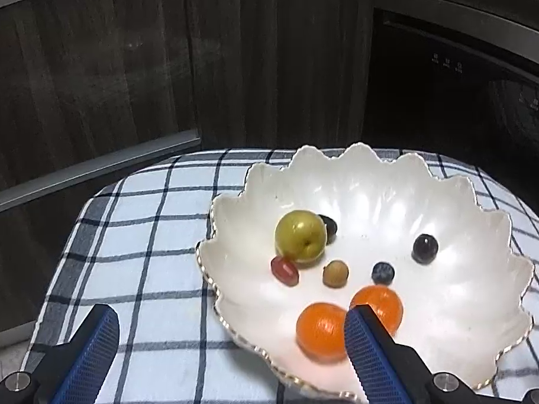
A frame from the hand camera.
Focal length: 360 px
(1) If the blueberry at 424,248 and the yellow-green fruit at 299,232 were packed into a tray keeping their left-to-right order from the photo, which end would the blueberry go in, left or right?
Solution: Right
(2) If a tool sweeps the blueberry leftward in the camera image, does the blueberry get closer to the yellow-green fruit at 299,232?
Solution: Yes
